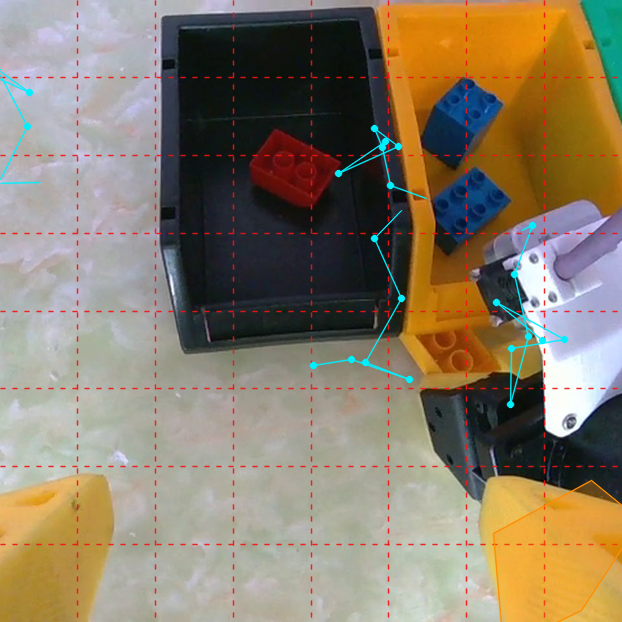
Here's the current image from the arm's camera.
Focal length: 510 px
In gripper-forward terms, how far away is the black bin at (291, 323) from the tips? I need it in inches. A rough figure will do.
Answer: Roughly 6 in
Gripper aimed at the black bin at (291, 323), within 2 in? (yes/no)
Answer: No
